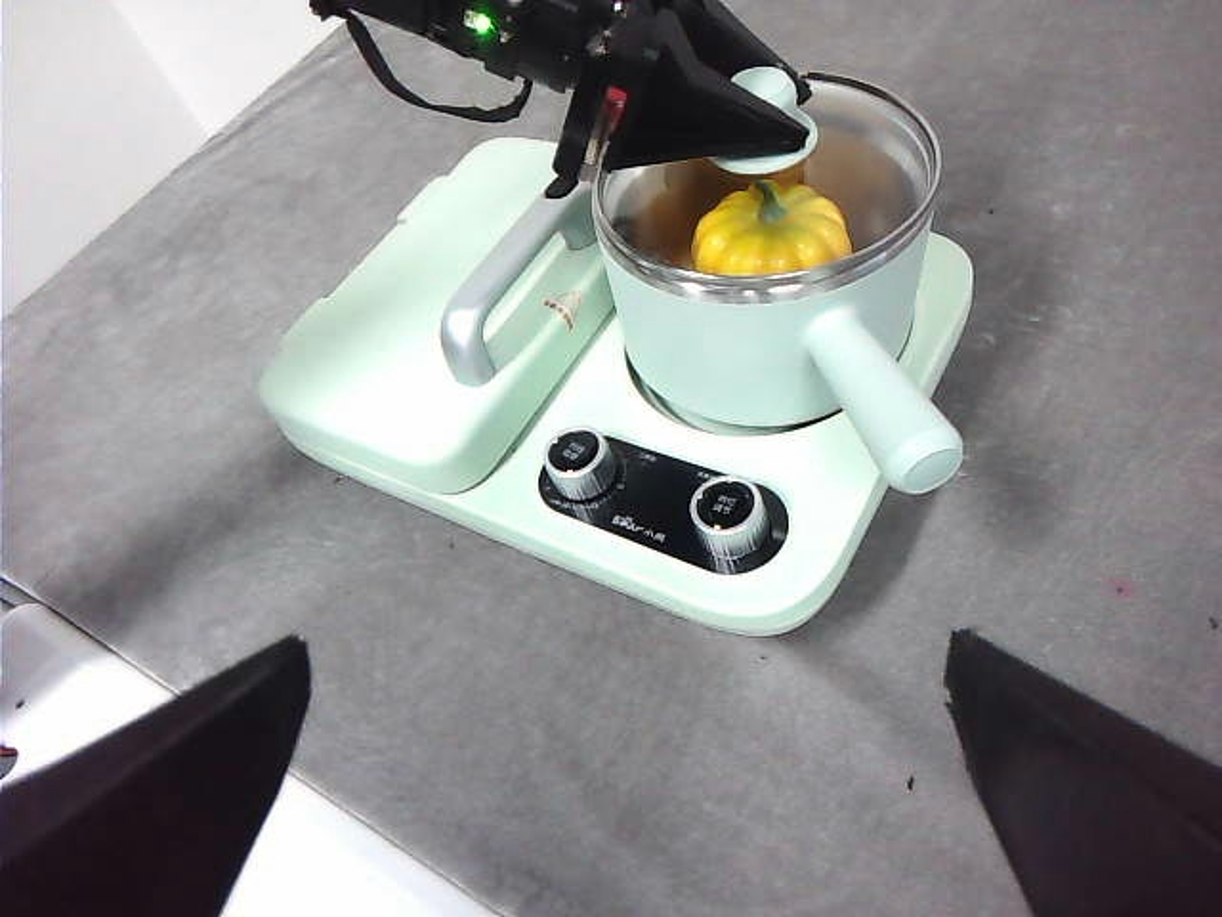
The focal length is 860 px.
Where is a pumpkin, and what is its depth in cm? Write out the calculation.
Pixel: (768, 228)
Opposite edges: (697, 227), (846, 227)
Apparent size = 846 - 697 = 149 px
Real size ≈ 7.5 cm
Depth = focal length · real size / apparent size = 860 · 7.5 / 149 = 43.3 cm
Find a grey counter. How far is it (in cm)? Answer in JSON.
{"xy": [1070, 287], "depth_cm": 50.2}
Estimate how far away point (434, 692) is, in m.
0.45
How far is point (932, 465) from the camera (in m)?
0.33
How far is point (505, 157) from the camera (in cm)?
57.7
